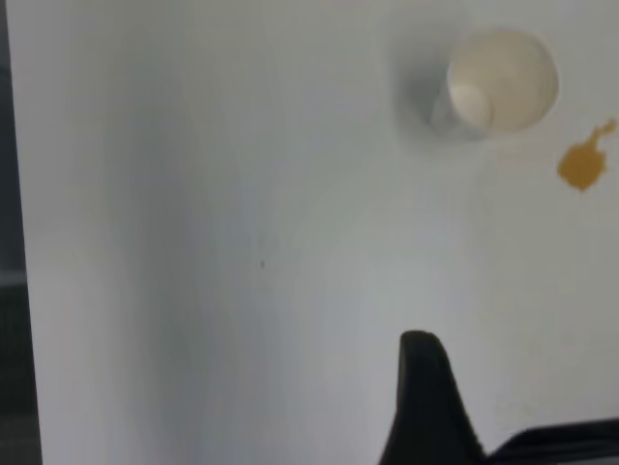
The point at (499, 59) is 0.04 meters above the table.
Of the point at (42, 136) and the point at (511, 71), the point at (511, 71) is higher.
